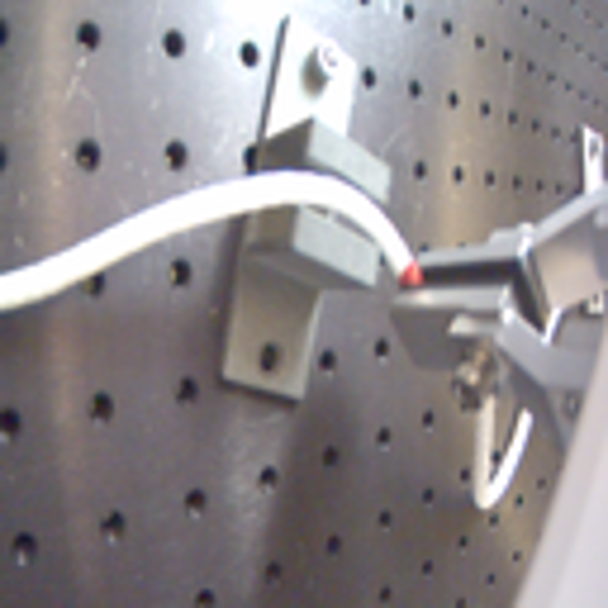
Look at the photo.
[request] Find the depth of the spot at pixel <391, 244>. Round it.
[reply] About 13 centimeters
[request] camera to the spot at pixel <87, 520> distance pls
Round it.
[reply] About 12 centimeters
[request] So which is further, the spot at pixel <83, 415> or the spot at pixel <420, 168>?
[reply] The spot at pixel <420, 168>
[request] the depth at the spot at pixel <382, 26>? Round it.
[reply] About 18 centimeters
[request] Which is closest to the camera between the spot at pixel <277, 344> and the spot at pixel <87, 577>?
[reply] The spot at pixel <87, 577>
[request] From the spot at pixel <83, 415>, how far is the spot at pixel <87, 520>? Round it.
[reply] About 2 centimeters
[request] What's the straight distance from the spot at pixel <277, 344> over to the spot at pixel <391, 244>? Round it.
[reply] About 4 centimeters
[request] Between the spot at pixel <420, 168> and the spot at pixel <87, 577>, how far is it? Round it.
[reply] About 16 centimeters
